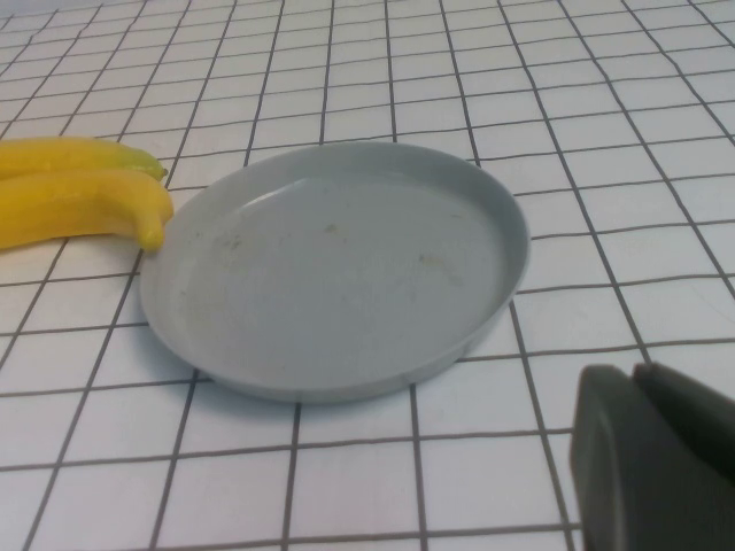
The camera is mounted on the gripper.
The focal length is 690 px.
depth of the grey plate located at (332, 264) ... 14.2 inches.
more distant of the bananas located at (68, 191) / the spot at (262, 146) ... The spot at (262, 146).
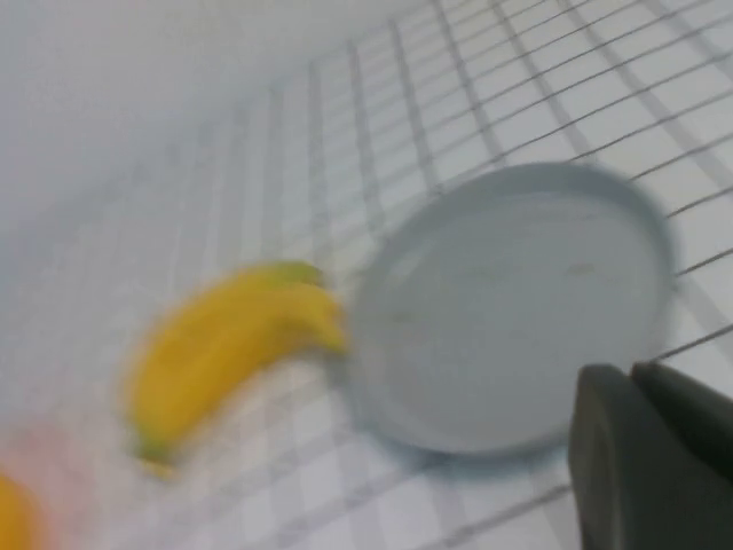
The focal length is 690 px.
depth of the spot at (266, 303) ... 17.1 inches.
